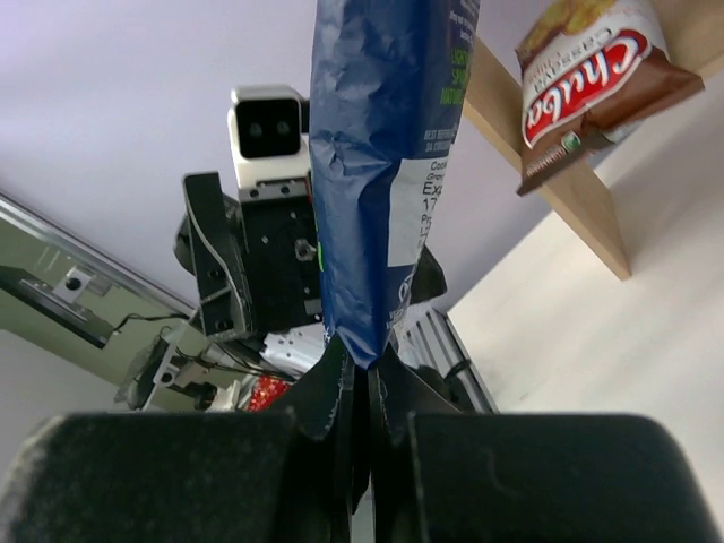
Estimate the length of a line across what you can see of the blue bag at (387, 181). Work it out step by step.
Real span ≈ 2.9 cm
Opposite edges: (312, 174), (441, 186)
Span in the image = sqrt((441 - 312)^2 + (186 - 174)^2) = 130 px
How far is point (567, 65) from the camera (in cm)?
43.8
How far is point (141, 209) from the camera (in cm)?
76.0
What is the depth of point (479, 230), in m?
0.852
